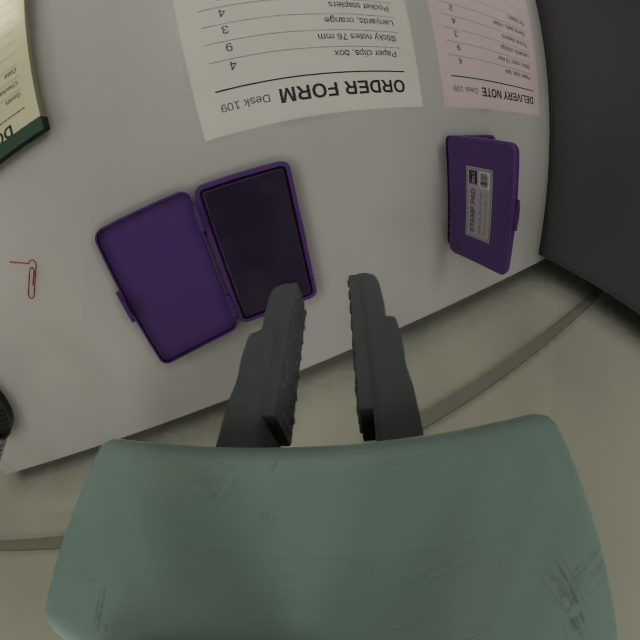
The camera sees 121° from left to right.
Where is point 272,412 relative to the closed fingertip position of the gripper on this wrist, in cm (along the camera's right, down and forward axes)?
(-1.4, 4.3, -6.5)

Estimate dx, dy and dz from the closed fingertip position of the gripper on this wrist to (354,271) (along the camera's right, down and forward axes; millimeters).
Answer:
(22, -14, 87)

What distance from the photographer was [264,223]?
168 mm

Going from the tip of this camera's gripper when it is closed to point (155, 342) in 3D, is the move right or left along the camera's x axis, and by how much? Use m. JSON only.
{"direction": "left", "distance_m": 0.107}

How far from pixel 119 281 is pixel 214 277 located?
58 mm

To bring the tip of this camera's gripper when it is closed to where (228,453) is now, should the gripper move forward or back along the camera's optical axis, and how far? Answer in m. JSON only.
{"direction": "back", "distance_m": 0.090}

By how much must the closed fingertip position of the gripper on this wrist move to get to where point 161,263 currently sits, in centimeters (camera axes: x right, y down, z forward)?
(-9.3, -1.1, 2.0)

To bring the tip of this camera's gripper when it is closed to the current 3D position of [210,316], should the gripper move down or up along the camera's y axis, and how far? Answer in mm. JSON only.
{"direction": "down", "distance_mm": 19}

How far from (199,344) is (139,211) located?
0.093 metres

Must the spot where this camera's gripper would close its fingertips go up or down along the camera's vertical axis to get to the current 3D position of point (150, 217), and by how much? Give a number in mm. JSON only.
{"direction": "up", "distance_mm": 34}

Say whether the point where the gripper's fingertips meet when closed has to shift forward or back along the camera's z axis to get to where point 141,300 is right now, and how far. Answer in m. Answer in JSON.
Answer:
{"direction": "forward", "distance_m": 0.022}

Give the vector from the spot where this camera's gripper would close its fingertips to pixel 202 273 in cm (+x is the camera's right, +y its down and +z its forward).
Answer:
(-7.3, -0.6, 3.7)

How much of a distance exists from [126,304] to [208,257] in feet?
0.183

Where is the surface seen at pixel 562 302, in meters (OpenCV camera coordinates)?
(0.281, -0.020, 0.271)

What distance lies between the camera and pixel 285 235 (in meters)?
0.177

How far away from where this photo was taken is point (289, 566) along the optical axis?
0.028 m

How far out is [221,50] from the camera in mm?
110

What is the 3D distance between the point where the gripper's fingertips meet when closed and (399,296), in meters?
0.134

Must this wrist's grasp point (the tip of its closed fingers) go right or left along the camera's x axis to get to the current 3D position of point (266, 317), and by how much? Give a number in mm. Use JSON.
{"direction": "left", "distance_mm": 21}

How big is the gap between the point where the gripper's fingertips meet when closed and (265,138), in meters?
0.090
